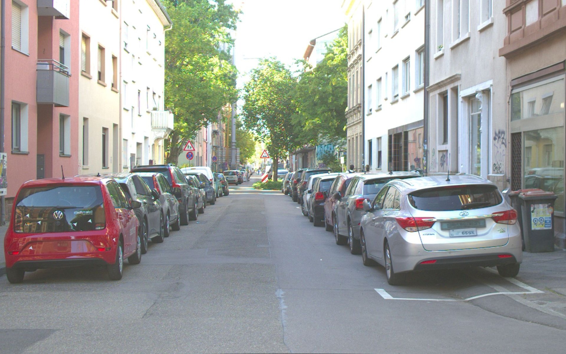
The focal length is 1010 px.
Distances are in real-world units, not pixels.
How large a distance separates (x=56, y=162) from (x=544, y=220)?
18200mm

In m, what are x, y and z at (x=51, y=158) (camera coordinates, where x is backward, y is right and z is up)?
(-31.34, -7.14, 0.45)

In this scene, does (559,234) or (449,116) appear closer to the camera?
(559,234)

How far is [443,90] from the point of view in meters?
31.6

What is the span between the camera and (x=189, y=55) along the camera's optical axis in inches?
3045

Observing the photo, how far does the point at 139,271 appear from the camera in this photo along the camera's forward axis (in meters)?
15.6

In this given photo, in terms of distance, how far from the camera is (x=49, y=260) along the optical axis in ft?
45.7

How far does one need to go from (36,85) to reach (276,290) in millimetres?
16788

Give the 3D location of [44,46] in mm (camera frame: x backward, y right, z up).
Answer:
(-28968, -6802, 3627)

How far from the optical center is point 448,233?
13.2 m

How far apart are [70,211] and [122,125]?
1255 inches

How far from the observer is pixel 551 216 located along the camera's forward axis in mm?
17435

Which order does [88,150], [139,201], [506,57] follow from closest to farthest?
1. [139,201]
2. [506,57]
3. [88,150]

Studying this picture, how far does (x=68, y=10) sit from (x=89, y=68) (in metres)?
6.29

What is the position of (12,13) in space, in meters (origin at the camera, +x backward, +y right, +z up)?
(-25.18, -6.70, 3.95)

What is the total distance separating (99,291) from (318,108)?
5653cm

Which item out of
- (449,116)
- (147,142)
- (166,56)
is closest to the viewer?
(449,116)

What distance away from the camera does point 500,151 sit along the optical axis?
24.9 metres

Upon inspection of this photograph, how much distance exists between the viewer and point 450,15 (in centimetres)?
3124

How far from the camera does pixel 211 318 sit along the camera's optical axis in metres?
10.6

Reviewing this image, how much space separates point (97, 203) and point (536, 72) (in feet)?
34.5

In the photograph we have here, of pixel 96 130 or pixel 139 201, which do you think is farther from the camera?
pixel 96 130

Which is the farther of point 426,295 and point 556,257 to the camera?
point 556,257
